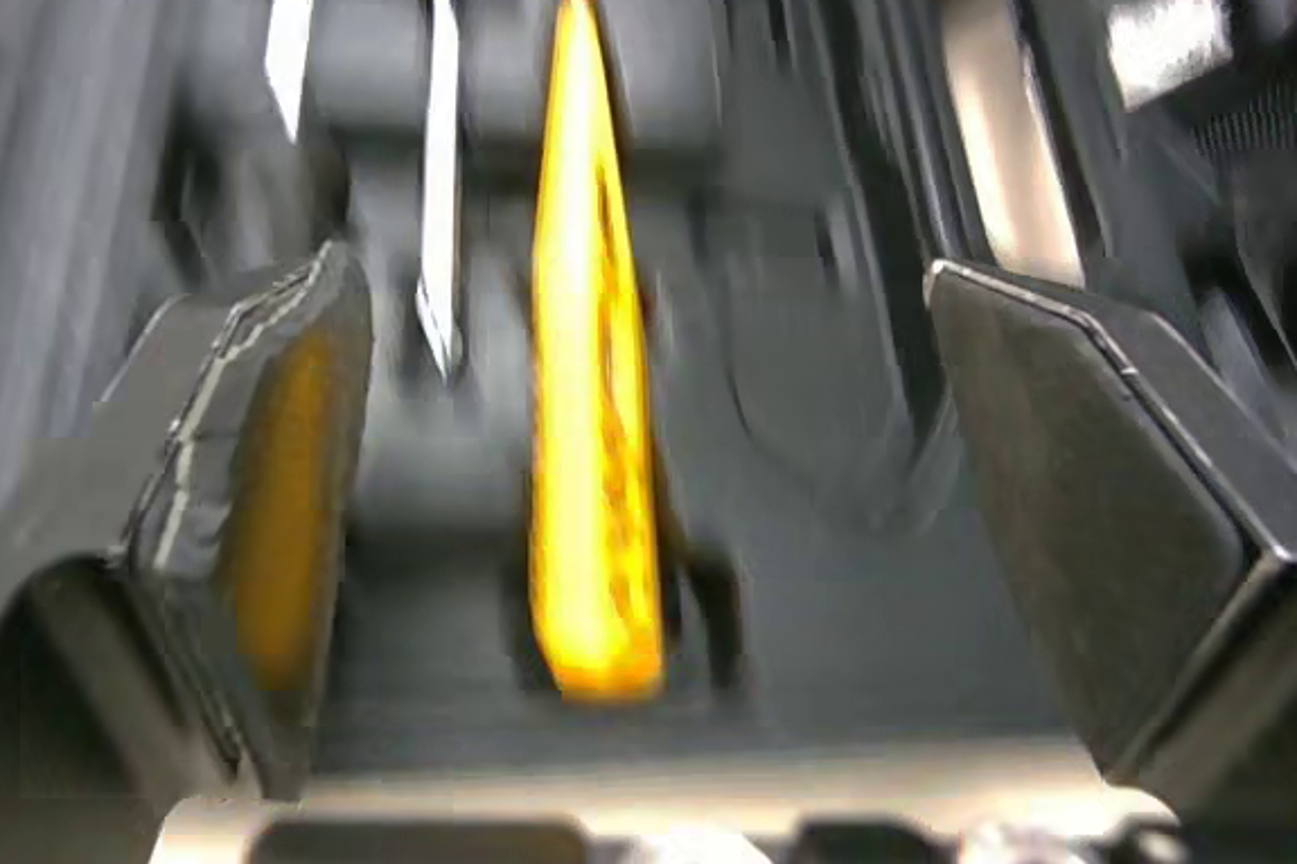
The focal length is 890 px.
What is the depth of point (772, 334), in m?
0.153
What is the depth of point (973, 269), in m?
0.092
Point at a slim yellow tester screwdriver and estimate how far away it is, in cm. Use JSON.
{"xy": [592, 443], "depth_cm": 12.9}
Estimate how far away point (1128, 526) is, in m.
0.067
